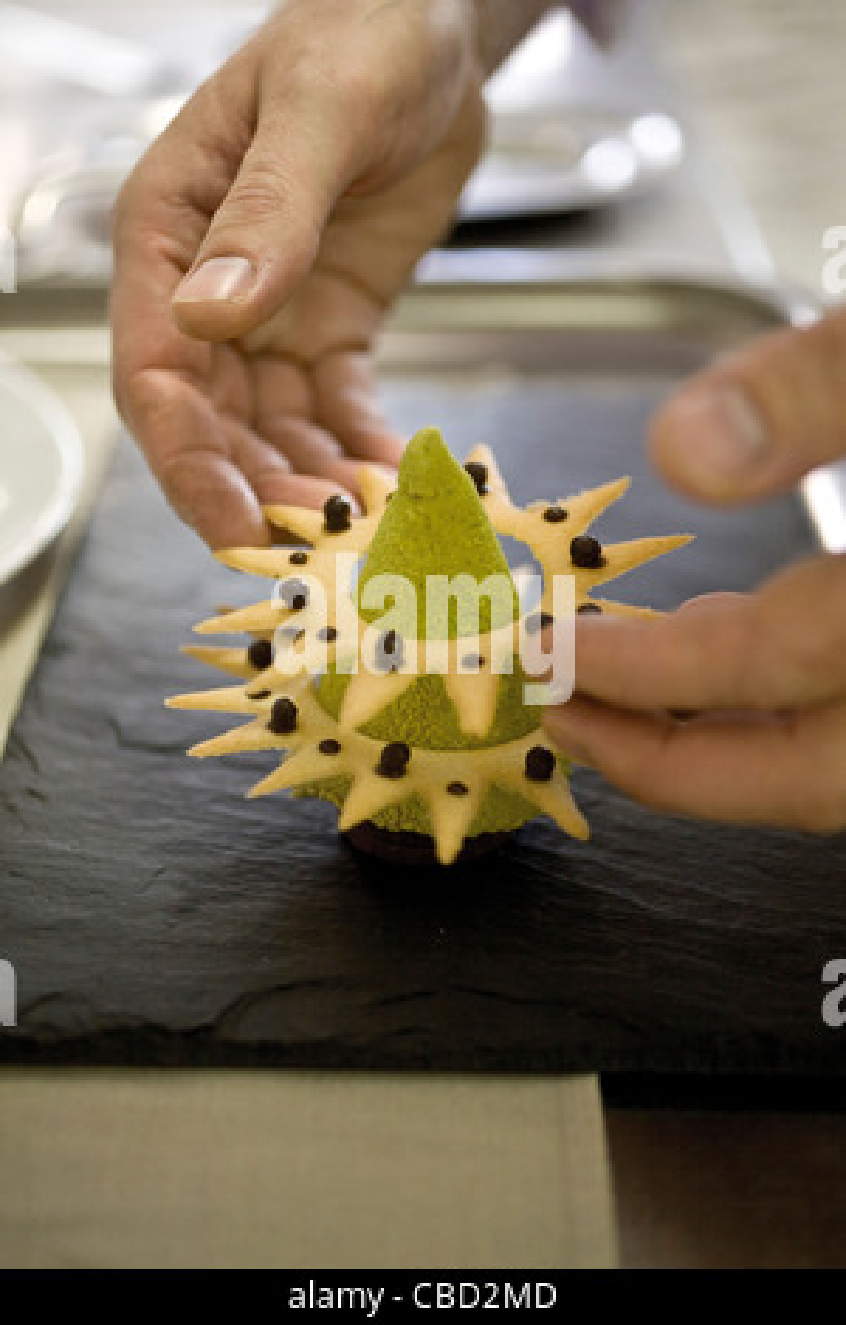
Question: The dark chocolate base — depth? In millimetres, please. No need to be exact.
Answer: 429 millimeters.

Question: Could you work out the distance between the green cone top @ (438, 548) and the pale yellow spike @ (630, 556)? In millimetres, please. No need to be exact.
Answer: 39 millimeters.

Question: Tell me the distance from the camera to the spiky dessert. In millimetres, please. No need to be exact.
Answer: 399 millimeters.

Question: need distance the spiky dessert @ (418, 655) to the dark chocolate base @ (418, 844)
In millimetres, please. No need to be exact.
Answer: 48 millimeters.

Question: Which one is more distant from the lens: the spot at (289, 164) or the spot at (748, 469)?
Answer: The spot at (289, 164).

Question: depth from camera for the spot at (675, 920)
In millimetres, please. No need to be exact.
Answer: 425 millimeters.

